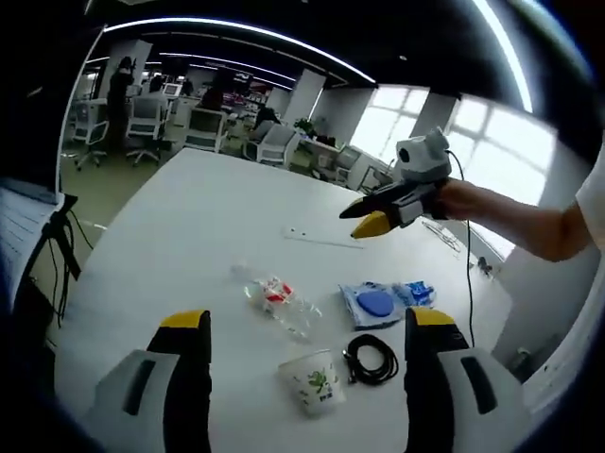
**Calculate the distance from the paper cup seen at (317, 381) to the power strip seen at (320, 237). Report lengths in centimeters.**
44.2 cm.

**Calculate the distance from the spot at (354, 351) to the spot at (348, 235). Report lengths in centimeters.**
43.9 cm.

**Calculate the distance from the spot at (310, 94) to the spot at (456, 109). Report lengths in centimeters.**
422.3 cm.

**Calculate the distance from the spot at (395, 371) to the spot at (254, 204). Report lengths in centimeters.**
58.4 cm.

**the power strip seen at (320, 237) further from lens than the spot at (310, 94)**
Nope.

